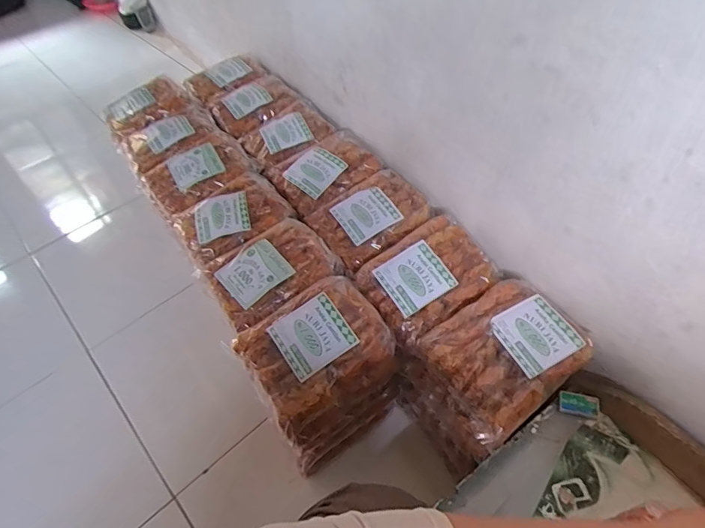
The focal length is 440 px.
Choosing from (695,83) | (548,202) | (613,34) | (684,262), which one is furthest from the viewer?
(548,202)

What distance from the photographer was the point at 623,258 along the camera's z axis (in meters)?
0.526

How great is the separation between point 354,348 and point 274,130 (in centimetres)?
57.1

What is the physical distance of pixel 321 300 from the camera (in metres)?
0.636

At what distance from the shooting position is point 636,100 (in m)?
0.428

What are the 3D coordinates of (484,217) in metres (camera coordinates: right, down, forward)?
(0.217, -0.076, 0.717)

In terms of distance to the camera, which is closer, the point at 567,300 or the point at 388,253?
the point at 567,300

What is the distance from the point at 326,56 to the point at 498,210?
0.509m

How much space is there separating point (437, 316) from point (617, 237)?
10.35 inches

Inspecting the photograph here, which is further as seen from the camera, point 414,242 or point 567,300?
point 414,242

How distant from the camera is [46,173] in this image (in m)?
1.500

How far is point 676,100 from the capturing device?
0.399 metres

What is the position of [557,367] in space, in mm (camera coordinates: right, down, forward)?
(273, 139, 583)

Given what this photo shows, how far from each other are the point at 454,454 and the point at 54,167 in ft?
5.274

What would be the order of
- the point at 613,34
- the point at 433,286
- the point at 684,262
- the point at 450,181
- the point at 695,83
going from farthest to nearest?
the point at 450,181 → the point at 433,286 → the point at 684,262 → the point at 613,34 → the point at 695,83

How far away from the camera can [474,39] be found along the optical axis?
1.843 ft

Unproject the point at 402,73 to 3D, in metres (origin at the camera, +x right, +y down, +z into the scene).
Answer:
(0.082, -0.310, 0.710)

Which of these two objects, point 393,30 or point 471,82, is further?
point 393,30

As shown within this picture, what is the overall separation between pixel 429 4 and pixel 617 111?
0.973 ft

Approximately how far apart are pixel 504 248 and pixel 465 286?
96 mm

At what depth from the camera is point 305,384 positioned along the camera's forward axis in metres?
0.592

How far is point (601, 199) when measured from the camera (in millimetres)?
515

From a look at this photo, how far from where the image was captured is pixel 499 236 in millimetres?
706
